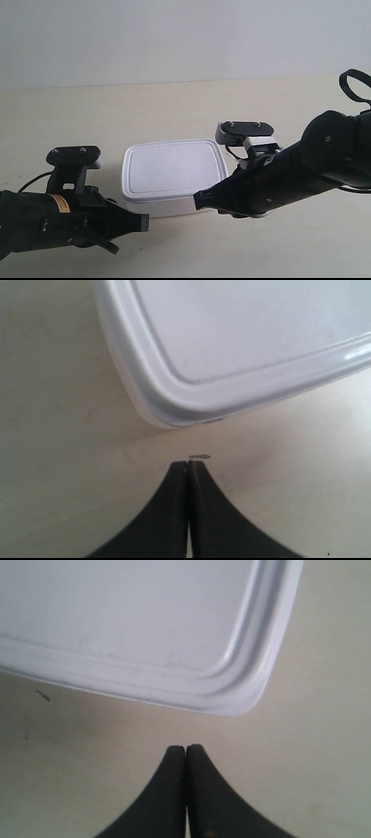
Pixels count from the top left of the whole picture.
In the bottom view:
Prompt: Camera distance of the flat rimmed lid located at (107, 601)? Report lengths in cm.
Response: 13.5 centimetres.

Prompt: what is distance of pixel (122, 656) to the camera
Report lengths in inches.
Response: 5.1 inches.

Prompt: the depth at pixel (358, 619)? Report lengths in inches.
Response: 6.4 inches.

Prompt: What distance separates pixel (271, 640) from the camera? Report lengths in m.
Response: 0.114 metres.

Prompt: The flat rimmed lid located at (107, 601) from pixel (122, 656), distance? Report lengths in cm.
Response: 2.7 centimetres.

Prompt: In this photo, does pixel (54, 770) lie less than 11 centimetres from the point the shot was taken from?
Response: Nope.

